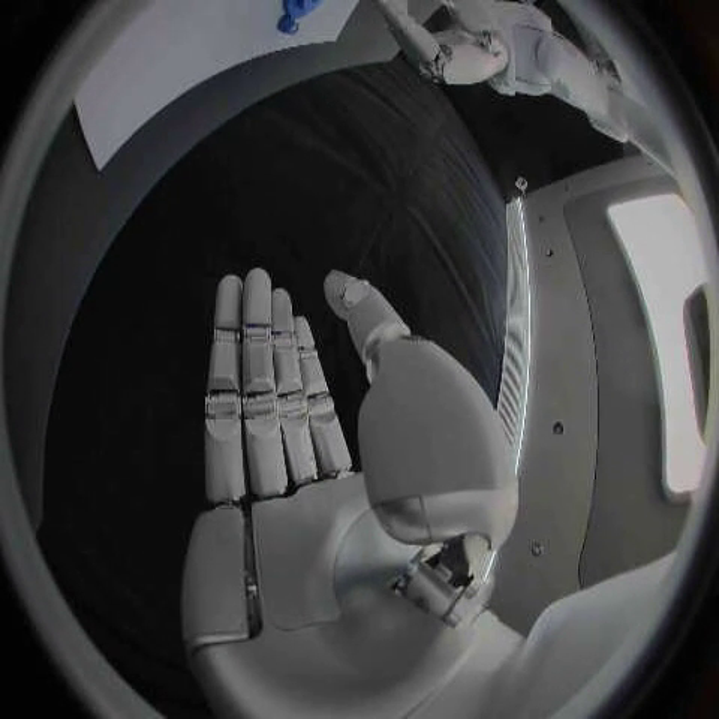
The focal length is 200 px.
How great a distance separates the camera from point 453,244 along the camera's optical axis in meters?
1.14

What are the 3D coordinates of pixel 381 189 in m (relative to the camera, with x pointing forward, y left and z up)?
(0.824, -0.133, 0.643)

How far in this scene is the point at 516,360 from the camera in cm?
146.6

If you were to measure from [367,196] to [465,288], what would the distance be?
2.693ft

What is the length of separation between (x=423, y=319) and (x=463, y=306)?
447mm

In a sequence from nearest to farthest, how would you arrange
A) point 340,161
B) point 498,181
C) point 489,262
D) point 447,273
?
1. point 340,161
2. point 447,273
3. point 489,262
4. point 498,181

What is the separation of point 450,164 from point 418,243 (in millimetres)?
936

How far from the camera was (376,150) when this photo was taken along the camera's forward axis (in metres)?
0.82

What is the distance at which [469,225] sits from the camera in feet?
4.30

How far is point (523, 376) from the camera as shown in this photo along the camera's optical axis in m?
1.37

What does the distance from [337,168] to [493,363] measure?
1.56 m

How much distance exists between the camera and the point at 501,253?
5.600ft

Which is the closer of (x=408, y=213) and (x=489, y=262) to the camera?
(x=408, y=213)

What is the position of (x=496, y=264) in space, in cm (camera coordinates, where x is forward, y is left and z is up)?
(158.6, -138.9, 73.3)

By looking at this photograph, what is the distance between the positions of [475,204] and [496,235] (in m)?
0.49

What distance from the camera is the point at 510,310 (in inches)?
65.26

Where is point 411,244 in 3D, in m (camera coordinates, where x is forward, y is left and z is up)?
(0.922, -0.289, 0.455)

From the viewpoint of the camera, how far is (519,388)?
4.506ft

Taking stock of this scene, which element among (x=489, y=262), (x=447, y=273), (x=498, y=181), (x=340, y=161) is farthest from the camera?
(x=498, y=181)

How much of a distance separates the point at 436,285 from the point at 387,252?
0.36 m

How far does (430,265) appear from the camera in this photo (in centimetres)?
100.1

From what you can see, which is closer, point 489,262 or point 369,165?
point 369,165
